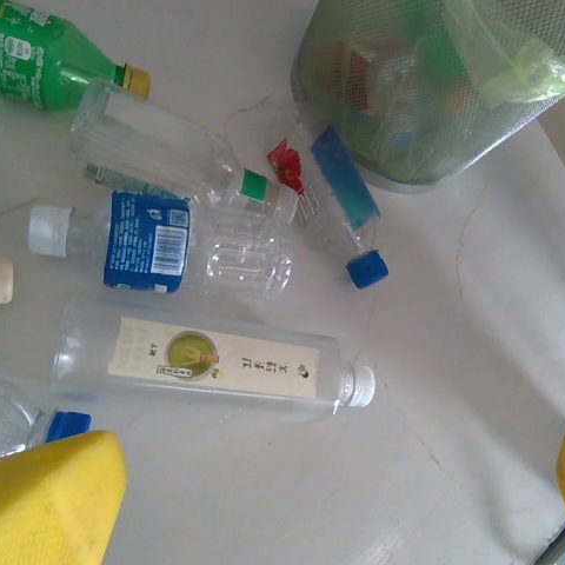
[request] Splitting the image with a vertical line between the green bottle near <30, 53> and the cream-labelled bottle near <124, 350>, is the green bottle near <30, 53> in the left or right part?
[reply] left
[request] Which vertical edge of the picture, left or right, is nearest to the cream-labelled bottle near <124, 350>?
[reply] left
[request] Would at least one of these be false in the camera view: 'the green bottle near <30, 53> is left of the gripper', 'the gripper is right of the green bottle near <30, 53>'?
[reply] no
